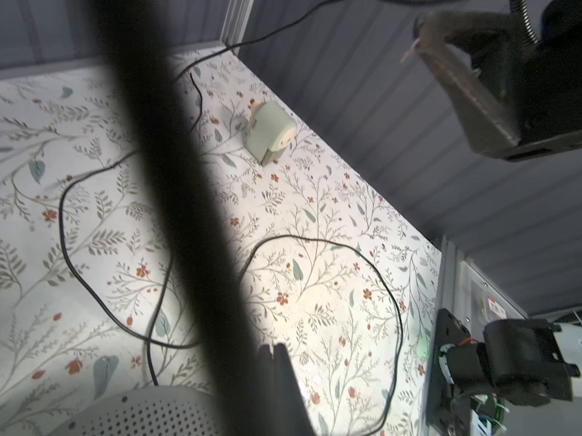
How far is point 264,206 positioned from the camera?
16.10 inches

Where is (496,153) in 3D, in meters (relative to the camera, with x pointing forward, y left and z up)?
(0.148, -0.115, 0.034)

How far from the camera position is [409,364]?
0.399m

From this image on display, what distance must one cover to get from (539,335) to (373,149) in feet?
1.408

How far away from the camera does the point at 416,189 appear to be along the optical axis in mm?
625

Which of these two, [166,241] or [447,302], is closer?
[166,241]

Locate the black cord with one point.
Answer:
[61,226]

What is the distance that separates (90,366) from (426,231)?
71.2 centimetres

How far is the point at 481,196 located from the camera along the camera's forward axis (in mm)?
568

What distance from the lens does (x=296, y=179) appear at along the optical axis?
0.482 metres

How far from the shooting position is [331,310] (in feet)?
1.231

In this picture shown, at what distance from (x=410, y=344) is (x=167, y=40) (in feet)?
2.364

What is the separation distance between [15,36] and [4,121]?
0.445ft

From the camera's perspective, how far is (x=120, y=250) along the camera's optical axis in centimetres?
26.9

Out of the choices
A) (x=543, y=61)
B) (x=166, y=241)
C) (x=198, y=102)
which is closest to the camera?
(x=543, y=61)

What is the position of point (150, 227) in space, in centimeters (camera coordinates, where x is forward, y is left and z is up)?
(29.8, 18.0, -1.2)

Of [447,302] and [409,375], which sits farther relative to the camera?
[447,302]

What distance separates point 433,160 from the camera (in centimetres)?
57.3
